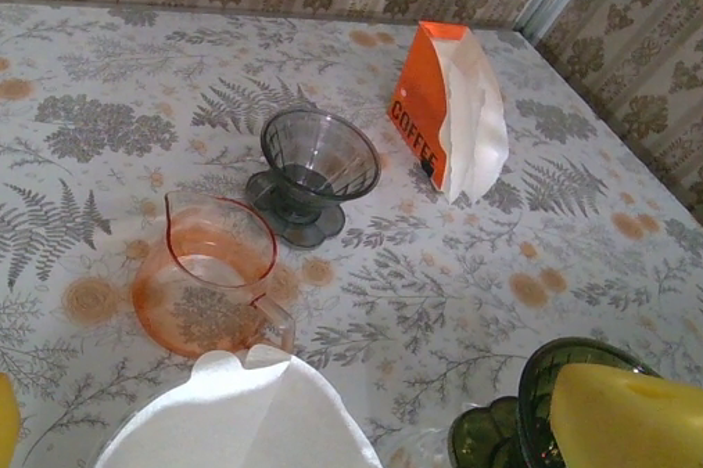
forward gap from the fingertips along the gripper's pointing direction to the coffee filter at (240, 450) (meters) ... 0.078
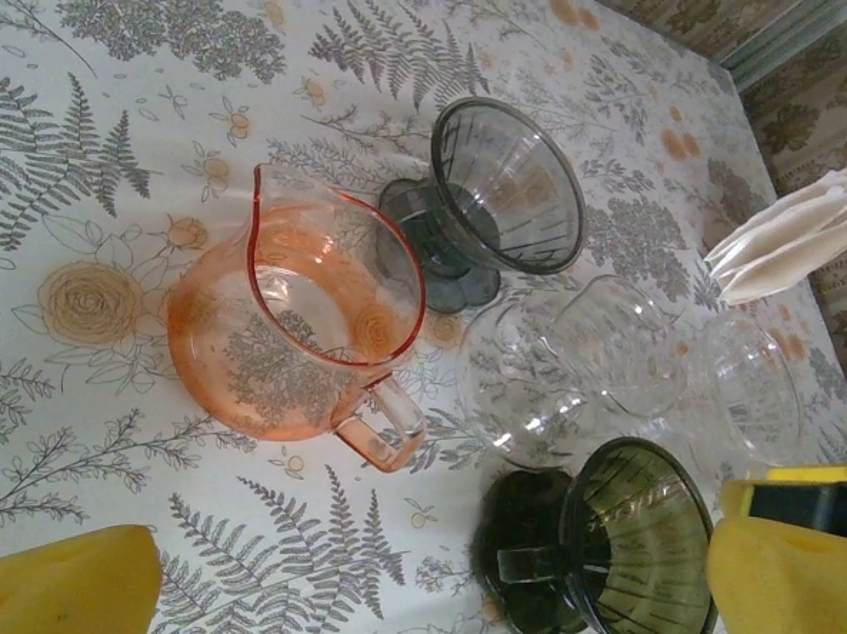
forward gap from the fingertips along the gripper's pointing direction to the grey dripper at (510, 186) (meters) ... 0.277
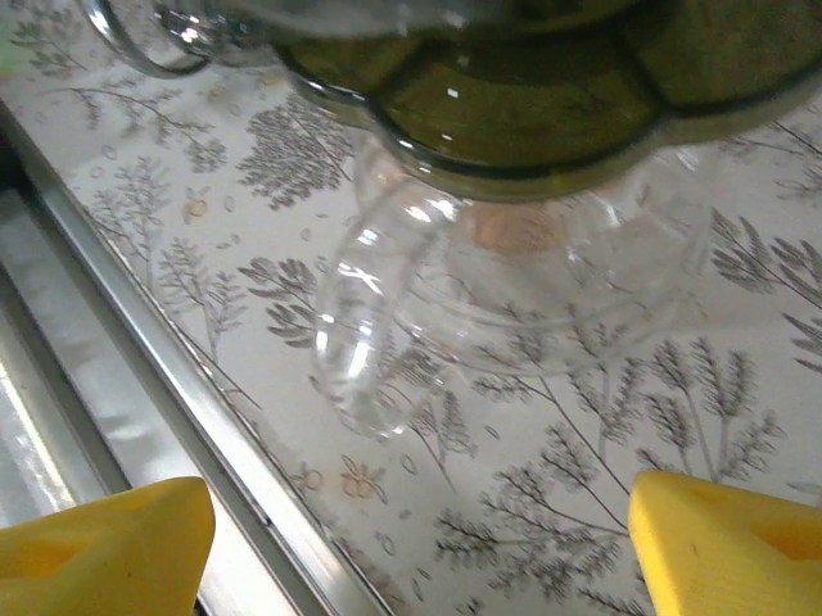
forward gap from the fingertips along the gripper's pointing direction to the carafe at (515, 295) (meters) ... 0.083
